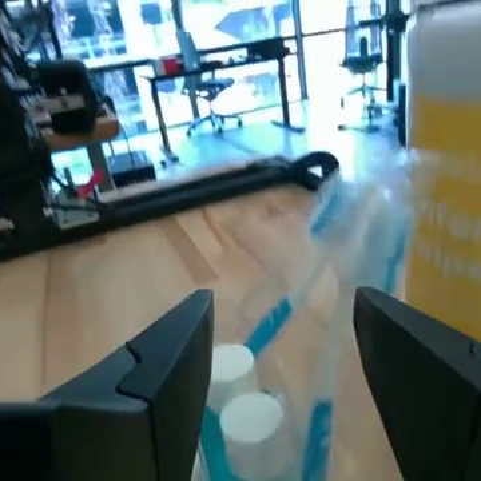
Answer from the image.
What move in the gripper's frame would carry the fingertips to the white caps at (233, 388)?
left 1.8 cm, then down 5.6 cm, then forward 3.9 cm

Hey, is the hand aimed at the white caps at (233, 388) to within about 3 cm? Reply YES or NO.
NO

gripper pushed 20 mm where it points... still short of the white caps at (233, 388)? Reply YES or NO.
YES

